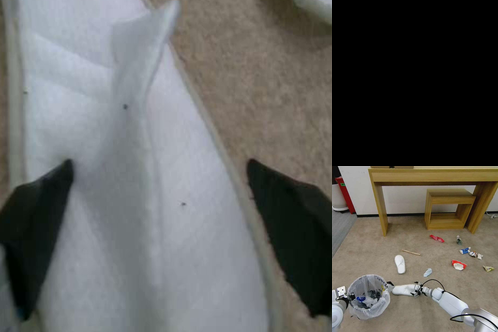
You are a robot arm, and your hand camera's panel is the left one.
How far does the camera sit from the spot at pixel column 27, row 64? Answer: 0.131 metres
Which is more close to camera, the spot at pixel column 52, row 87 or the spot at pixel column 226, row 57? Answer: the spot at pixel column 52, row 87
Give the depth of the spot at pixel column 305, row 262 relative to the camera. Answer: 0.098 metres
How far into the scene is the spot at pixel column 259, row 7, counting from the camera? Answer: 0.227 metres
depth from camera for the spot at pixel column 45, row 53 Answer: 0.137 metres
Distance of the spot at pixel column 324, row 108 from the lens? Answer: 0.209 metres
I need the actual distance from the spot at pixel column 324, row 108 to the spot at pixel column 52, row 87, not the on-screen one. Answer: 0.195 metres
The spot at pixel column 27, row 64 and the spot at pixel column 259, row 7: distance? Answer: 0.188 metres
